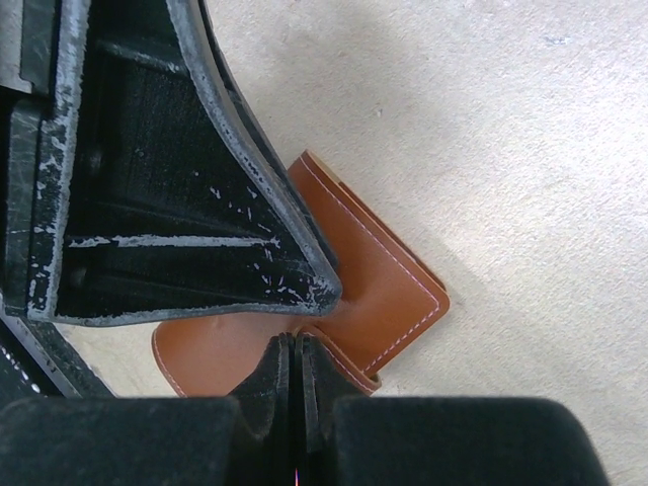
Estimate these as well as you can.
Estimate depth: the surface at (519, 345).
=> Measured from the camera, the surface at (519, 345) is 6.3 inches away.
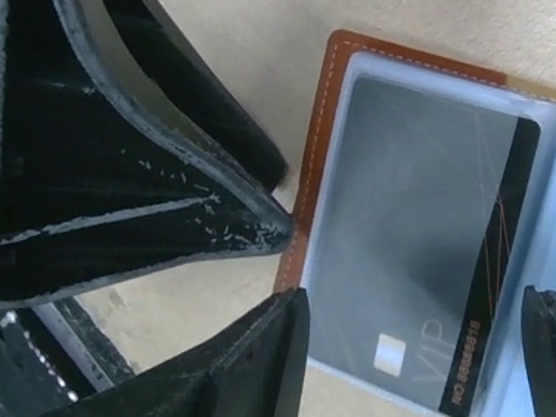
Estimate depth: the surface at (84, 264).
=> Measured from the camera, the surface at (84, 264) is 6.9 inches away.
